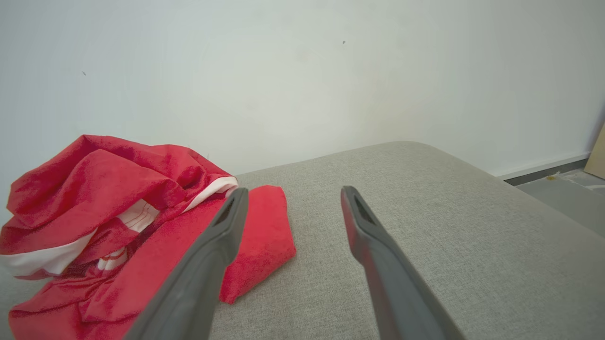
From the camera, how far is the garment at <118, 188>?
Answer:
about 8.3 in
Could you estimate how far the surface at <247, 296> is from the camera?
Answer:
about 8.2 in
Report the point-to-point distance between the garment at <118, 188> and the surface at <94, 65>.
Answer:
about 18.2 in
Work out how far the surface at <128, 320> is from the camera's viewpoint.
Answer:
about 7.1 in
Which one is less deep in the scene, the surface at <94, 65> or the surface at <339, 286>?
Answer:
the surface at <339, 286>
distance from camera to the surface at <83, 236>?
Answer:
about 7.6 in
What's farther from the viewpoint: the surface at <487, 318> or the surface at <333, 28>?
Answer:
the surface at <333, 28>
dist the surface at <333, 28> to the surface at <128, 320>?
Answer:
about 24.0 in
